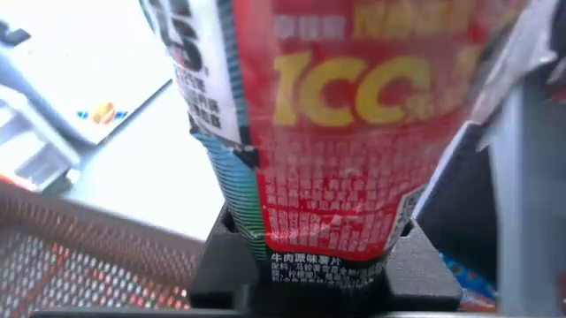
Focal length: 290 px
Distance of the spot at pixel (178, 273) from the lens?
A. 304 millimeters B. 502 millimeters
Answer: A. 304 millimeters
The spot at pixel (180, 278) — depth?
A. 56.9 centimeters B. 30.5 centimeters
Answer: B. 30.5 centimeters
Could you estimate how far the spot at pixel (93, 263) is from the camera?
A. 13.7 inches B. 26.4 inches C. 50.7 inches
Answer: A. 13.7 inches
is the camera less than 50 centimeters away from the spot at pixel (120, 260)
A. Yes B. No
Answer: A. Yes
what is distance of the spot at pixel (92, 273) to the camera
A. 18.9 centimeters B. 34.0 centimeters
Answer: B. 34.0 centimeters
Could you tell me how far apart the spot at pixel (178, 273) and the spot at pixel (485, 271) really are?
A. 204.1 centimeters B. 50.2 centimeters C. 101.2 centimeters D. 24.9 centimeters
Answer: B. 50.2 centimeters
